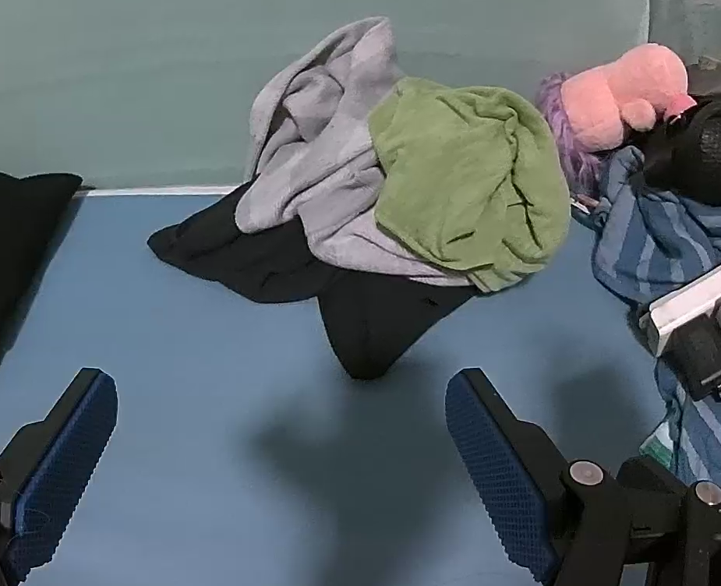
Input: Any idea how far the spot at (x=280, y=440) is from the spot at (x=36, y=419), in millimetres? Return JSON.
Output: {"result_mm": 208}
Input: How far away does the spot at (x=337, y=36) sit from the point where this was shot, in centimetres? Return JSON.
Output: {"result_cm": 51.3}
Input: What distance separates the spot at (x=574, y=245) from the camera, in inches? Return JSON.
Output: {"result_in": 22.0}
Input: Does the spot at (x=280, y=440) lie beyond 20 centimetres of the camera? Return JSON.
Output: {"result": true}
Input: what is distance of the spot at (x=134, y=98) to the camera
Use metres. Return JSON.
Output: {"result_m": 0.503}
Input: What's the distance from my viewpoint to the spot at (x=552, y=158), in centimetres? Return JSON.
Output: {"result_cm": 40.3}
